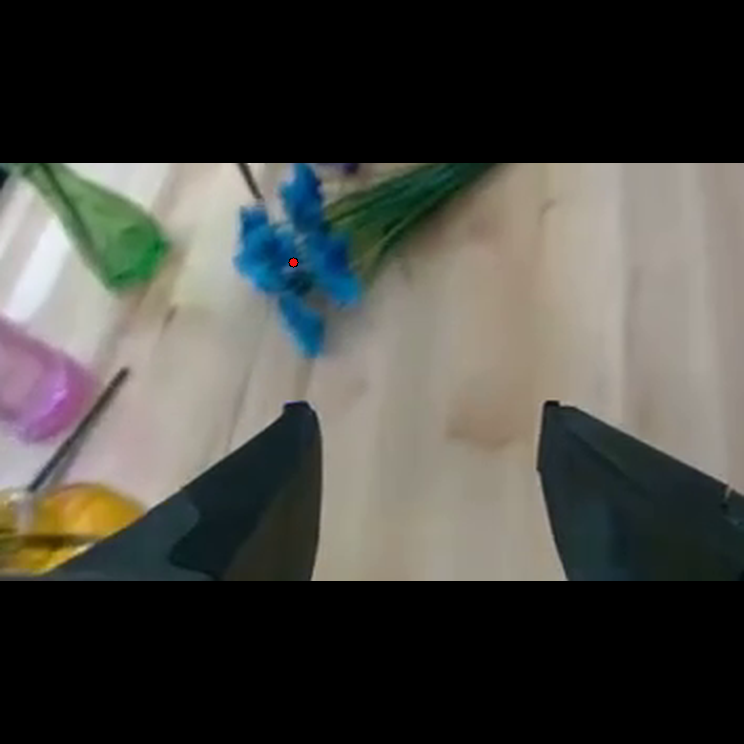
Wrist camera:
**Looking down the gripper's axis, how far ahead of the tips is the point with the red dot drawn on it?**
approx. 31 centimetres

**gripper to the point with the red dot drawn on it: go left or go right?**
left

